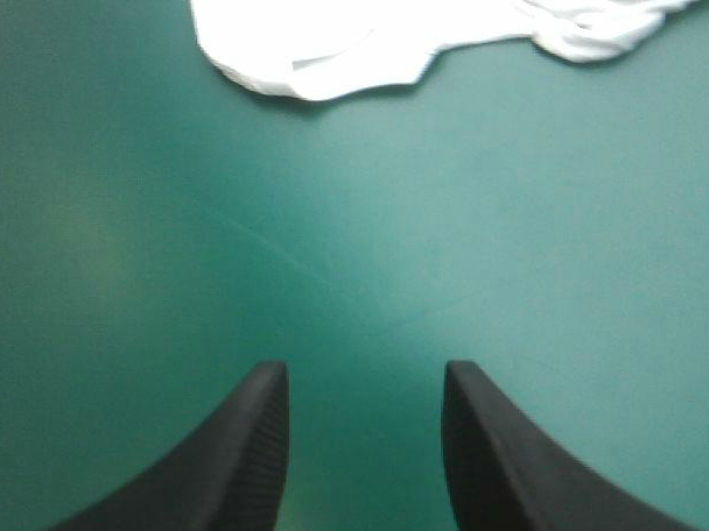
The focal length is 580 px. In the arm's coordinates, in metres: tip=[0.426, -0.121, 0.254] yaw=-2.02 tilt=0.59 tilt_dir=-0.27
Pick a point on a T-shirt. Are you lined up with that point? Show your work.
T-shirt: pixel (335, 48)
Going straight down, the gripper lands at: (408, 386)
Gap right in the picture ≈ -0.033 m
Gap up in the picture ≈ 0.184 m
Picture right, in the arm's axes = (cos(yaw), sin(yaw)) = (cos(-2.02), sin(-2.02)) = (-0.434, -0.901)
Picture up, in the arm's axes = (-sin(yaw), cos(yaw)) = (0.901, -0.434)
Move = gap right * picture right + gap up * picture up = -0.033 * (-0.434, -0.901) + 0.184 * (0.901, -0.434) = (0.180, -0.050) m
New position = tip + move = (0.426, -0.121) + (0.180, -0.050) = (0.606, -0.171) m
Length of the move = sqrt(0.180^2 + (-0.050)^2) = 0.187 m
Lined up (within 0.02 m)? 0.187 >= 0.02, so no
